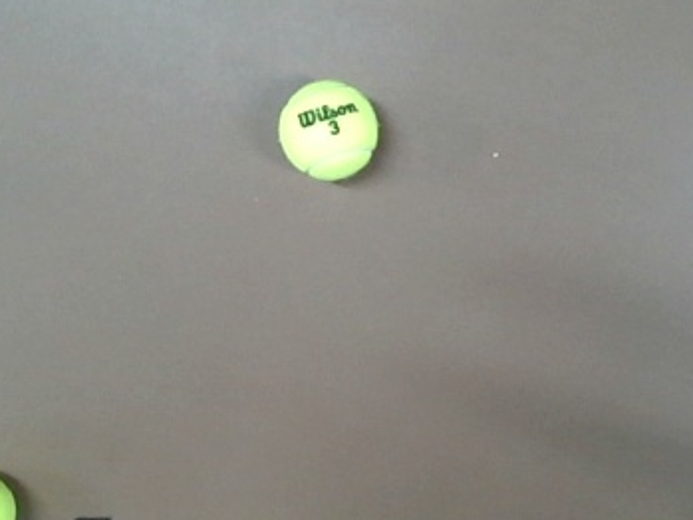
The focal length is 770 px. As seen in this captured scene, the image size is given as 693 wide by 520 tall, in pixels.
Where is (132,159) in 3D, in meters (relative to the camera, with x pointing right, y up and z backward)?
(-0.162, 0.076, -0.597)

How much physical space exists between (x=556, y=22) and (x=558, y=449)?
32.8cm

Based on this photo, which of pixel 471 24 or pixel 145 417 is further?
pixel 145 417

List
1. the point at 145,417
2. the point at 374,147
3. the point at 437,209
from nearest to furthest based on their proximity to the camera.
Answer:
the point at 374,147
the point at 437,209
the point at 145,417

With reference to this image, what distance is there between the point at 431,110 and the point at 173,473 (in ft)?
1.18

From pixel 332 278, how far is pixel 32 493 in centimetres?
31.3

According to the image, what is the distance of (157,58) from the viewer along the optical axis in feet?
1.91

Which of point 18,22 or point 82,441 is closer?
point 18,22

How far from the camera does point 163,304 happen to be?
614mm

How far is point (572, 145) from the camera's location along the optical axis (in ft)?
1.85

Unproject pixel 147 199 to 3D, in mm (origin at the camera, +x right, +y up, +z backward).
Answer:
(-152, 46, -601)

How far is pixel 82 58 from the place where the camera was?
589mm

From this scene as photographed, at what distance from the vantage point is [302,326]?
60.6cm

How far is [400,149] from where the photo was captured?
22.75 inches

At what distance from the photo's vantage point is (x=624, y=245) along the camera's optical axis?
0.57 metres

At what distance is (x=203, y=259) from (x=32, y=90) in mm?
179

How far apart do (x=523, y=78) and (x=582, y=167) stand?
0.08 m

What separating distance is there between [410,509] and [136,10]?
441mm

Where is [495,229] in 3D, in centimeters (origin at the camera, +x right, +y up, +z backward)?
(11.3, 2.3, -58.0)

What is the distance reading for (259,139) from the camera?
58.6 centimetres

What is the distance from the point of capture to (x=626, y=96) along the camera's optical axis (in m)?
0.56

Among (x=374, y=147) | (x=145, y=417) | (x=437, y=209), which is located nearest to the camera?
(x=374, y=147)

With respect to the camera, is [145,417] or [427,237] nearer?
[427,237]
